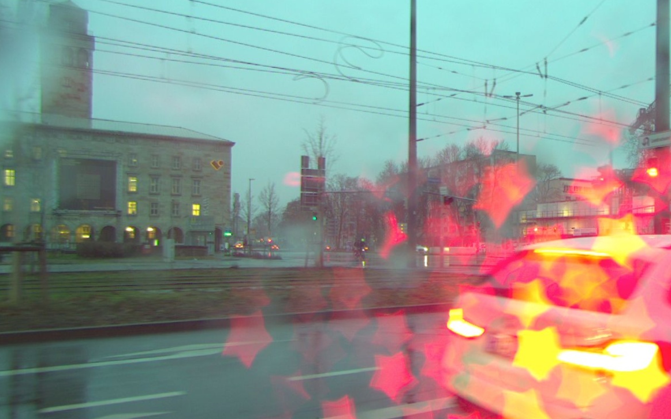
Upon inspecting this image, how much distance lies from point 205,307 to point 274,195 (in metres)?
37.9

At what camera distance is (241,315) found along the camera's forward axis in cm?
887

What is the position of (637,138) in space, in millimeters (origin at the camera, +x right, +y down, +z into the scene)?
(8799, -2001, 15715)

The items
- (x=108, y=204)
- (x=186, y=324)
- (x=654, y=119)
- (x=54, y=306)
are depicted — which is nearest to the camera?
(x=186, y=324)

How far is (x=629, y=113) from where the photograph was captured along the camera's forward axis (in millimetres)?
15675

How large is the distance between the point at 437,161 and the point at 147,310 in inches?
686

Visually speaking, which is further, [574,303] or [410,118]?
[410,118]

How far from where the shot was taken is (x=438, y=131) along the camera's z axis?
24.5m

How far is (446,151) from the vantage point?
24.6 m

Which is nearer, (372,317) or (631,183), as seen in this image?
(372,317)

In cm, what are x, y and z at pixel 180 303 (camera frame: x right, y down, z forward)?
(-254, 150, 982)

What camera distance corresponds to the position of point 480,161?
24.3 meters

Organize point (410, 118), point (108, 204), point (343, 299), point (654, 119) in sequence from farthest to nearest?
1. point (108, 204)
2. point (410, 118)
3. point (654, 119)
4. point (343, 299)

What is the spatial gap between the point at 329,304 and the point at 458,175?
16.0m

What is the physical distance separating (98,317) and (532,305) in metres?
7.03

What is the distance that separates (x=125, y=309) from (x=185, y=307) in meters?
0.85

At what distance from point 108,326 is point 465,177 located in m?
18.7

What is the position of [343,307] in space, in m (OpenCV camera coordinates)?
(0.16, 1.60, 9.63)

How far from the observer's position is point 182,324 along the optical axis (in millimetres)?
8488

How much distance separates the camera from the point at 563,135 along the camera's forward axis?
16.5m

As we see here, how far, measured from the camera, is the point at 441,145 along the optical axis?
24.5m

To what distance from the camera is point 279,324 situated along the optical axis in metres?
9.00

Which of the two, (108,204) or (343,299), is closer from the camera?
(343,299)
